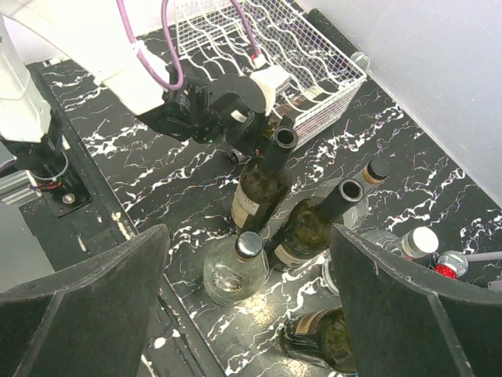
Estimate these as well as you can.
If this shot were printed on clear film and looked at from the back, would the black cap near 379,168 appear on the left or right of the dark bottle near 265,181? -> left
Is the black cap near 379,168 in the direction the gripper goes when it moves left in the camera image? -> no
